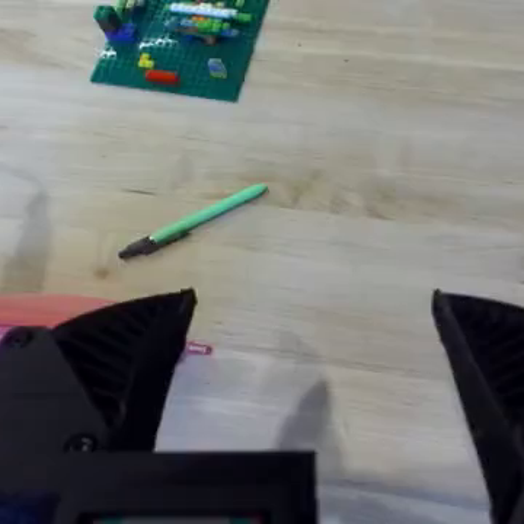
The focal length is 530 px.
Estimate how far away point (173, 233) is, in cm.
48.2
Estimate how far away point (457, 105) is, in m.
0.525
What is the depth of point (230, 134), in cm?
52.8
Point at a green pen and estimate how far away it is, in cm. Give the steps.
Location: (178, 230)
Edge pixels: (121, 258), (266, 185)
Apparent size = sqrt((266 - 121)^2 + (258 - 185)^2) = 162 px
Real size: about 14.6 cm
Distance = focal length * real size / apparent size = 530 * 14.6 / 162 = 47.8 cm
